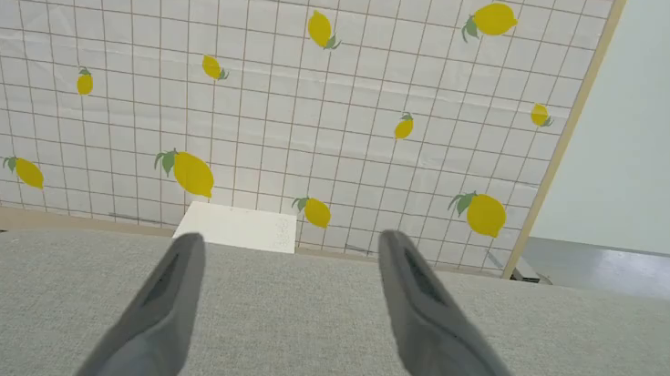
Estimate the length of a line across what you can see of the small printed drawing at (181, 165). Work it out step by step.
Physical size: about 11.8 cm
Opposite edges: (165, 152), (210, 189)
Size in the image = sqrt((210 - 165)^2 + (189 - 152)^2) = 58 px
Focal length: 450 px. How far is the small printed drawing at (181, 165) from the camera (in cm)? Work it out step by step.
Distance = focal length * physical size / size in the image = 450 * 11.8 / 58 = 91.6 cm
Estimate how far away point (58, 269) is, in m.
0.357
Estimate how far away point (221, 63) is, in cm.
81.5
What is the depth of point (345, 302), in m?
0.356
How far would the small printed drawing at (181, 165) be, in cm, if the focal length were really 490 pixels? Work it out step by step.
Distance = focal length * physical size / size in the image = 490 * 11.8 / 58 = 99.7 cm
